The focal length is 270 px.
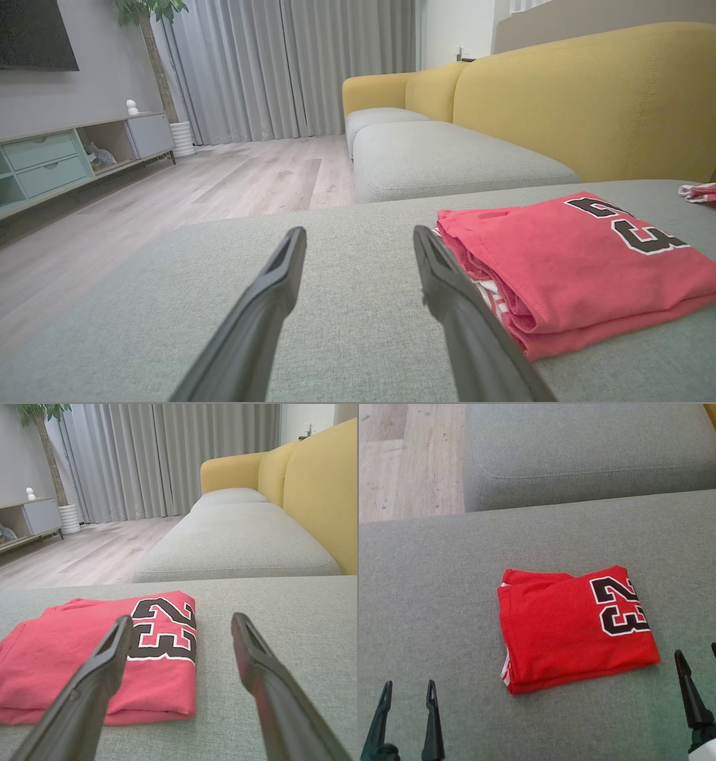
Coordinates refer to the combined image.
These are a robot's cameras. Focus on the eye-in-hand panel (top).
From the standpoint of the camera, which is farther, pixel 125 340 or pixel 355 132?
pixel 355 132

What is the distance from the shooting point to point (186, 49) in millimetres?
3168

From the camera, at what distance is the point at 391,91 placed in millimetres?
2664

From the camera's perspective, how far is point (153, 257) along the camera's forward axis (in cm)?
37.2

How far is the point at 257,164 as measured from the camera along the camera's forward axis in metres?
2.387

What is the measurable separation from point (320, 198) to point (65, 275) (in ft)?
3.625

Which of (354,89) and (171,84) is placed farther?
(171,84)

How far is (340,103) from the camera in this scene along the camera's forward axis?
3518 millimetres

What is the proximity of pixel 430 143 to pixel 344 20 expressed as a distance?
3034 millimetres

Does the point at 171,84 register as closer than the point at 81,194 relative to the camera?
No

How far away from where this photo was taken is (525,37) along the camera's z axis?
1356 millimetres

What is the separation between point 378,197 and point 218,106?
358.0 cm

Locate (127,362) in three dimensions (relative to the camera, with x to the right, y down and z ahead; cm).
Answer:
(-18.6, 12.2, 21.1)

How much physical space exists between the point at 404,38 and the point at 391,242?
3669mm

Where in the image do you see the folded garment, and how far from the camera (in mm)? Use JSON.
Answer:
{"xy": [564, 262], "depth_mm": 219}

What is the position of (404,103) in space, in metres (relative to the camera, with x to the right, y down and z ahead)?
(0.462, -1.080, 2.688)

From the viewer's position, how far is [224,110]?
346.7cm

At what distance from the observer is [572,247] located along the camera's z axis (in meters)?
0.229
